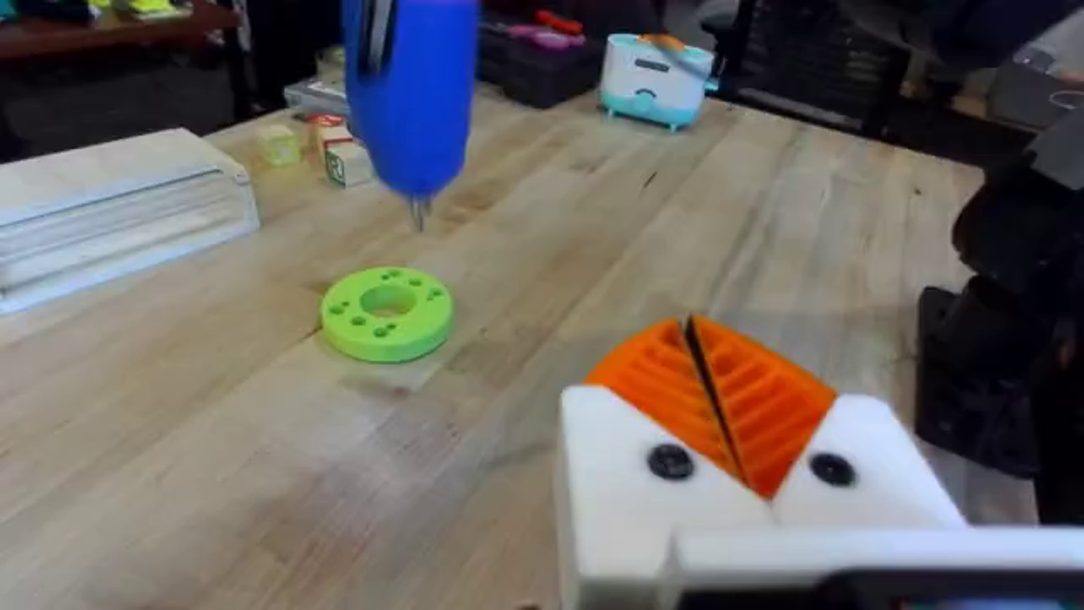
Query: How wide does the hand have to open to take the green disc seen at column 385, row 307? Give it in cm.
Result: 8.5
Query: camera to the green disc seen at column 385, row 307 distance pls
Give it in cm.
Result: 44.1
